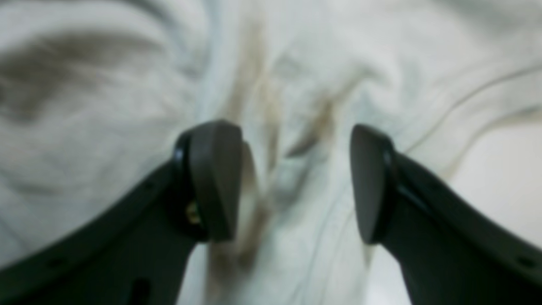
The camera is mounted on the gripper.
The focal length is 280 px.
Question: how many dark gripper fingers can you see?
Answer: There are two dark gripper fingers in view.

Question: Using depth, how far is pixel (262, 11) from the spot @ (294, 82)? Roughly is fine.
Answer: About 39 mm.

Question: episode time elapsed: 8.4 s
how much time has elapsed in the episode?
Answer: 8.4 s have elapsed in the episode.

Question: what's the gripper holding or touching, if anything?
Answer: maybe pale crumpled fabric, contact unclear

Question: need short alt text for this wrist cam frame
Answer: Open gripper over rumpled pale cloth

Question: Report the depth value at the spot @ (294, 82). Roughly is fine.
Answer: About 145 mm.

